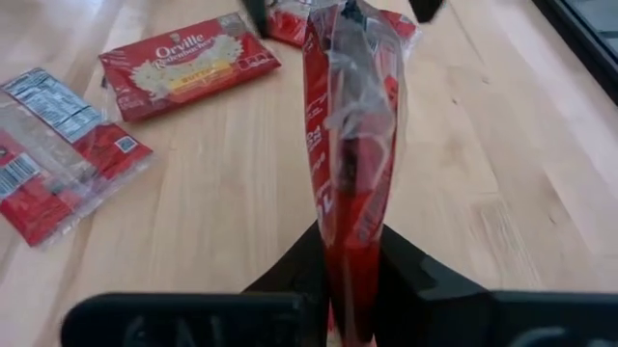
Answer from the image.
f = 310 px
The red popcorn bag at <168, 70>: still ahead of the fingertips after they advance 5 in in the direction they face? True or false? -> True.
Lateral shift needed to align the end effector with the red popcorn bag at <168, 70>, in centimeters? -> Estimate: 14.6 cm to the left.
